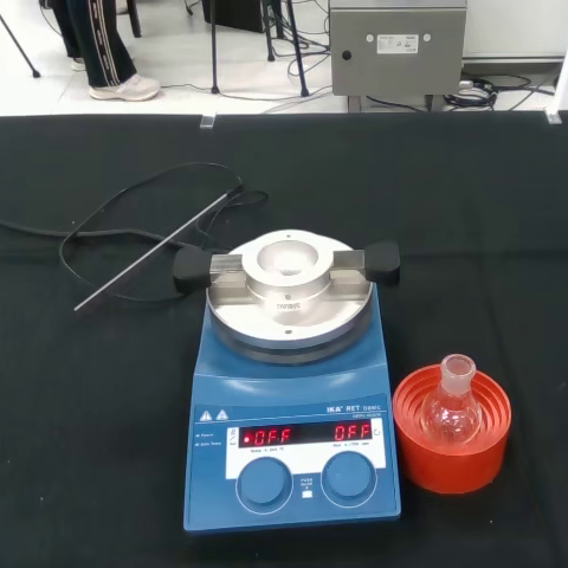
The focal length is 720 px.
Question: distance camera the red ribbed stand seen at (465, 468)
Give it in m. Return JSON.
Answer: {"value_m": 0.553}

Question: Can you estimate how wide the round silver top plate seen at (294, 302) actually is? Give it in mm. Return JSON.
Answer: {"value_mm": 102}

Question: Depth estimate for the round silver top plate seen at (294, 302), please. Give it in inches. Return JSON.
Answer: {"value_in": 23.2}

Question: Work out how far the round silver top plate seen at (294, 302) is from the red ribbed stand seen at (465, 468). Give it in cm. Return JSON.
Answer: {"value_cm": 18.8}

